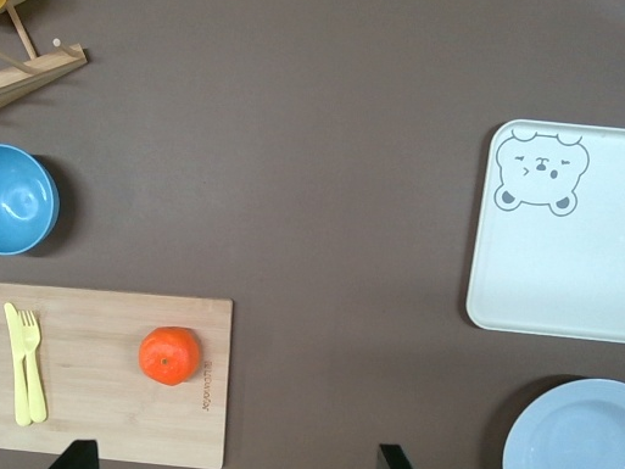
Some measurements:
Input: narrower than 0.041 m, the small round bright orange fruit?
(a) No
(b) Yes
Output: a
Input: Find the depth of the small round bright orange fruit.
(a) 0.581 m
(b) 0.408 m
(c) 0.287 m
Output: a
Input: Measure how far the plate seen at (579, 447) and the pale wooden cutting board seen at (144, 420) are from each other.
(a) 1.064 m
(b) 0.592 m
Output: b
